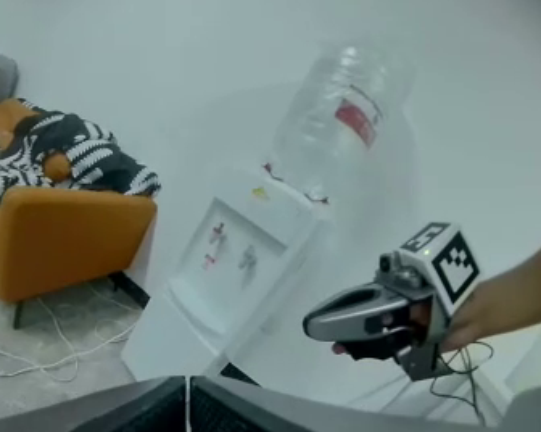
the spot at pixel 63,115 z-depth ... 80.8 centimetres
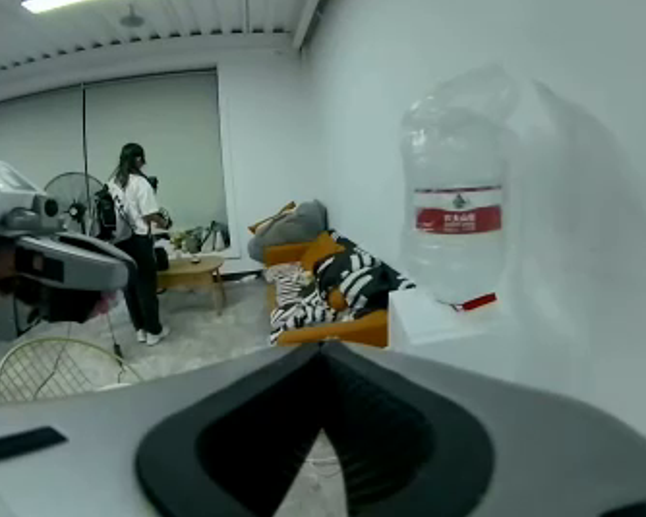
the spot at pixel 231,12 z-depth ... 233.6 centimetres
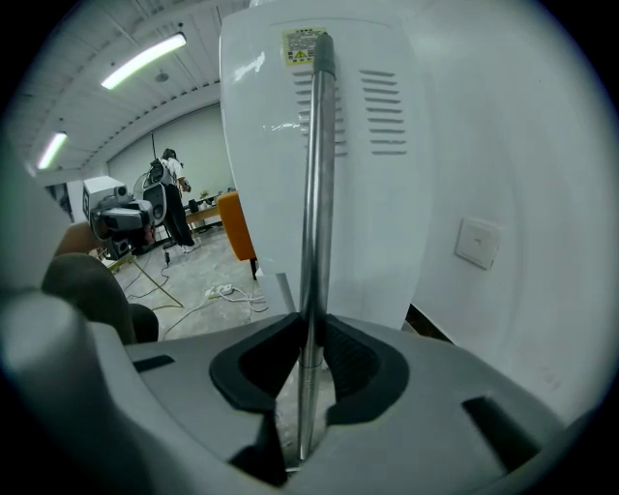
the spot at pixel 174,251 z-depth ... 186.3 centimetres
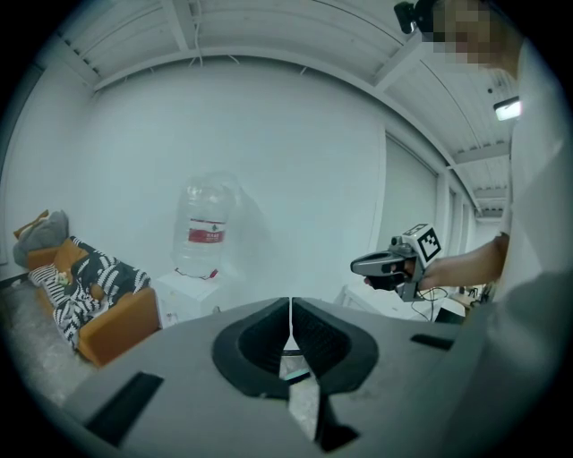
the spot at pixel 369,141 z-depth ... 102.8 centimetres
